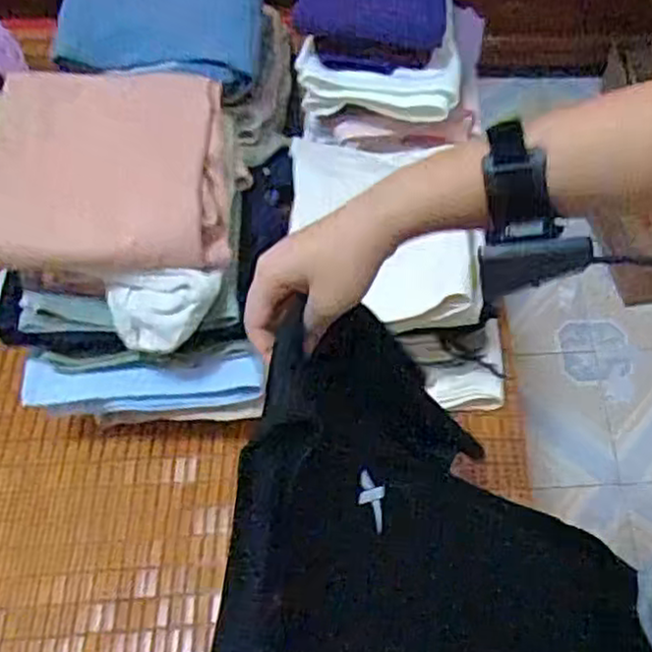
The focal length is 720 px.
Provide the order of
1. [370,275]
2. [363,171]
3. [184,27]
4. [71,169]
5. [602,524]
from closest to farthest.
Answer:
[370,275]
[71,169]
[363,171]
[184,27]
[602,524]

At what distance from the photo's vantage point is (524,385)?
1453 millimetres

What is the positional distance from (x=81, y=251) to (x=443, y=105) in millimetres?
477

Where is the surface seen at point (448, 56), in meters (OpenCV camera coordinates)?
(0.165, -0.347, 0.939)

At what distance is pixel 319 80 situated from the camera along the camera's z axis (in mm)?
953

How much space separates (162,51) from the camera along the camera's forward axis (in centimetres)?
96.3

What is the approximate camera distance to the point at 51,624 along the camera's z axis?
31.49 inches

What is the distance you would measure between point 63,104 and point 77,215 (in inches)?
4.89

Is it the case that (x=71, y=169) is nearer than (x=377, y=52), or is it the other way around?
(x=71, y=169)

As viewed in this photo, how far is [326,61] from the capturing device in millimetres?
956

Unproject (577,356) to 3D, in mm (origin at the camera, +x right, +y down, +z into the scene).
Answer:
(546, 66, 1471)

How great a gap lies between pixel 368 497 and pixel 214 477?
0.40 metres

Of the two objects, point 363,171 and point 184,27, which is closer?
point 363,171

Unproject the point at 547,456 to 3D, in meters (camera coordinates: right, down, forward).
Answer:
(0.443, 0.262, 1.356)

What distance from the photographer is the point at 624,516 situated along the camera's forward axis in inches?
49.41

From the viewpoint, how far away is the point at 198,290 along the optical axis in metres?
0.74

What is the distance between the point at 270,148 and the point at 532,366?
73.8 cm

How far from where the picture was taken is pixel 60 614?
80.6cm

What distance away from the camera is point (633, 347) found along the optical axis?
1.48 metres

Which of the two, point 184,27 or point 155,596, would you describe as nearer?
point 155,596

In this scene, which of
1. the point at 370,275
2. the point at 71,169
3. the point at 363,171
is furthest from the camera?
the point at 363,171

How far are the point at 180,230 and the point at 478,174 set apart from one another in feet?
1.29

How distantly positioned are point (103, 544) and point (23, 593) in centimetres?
9.0
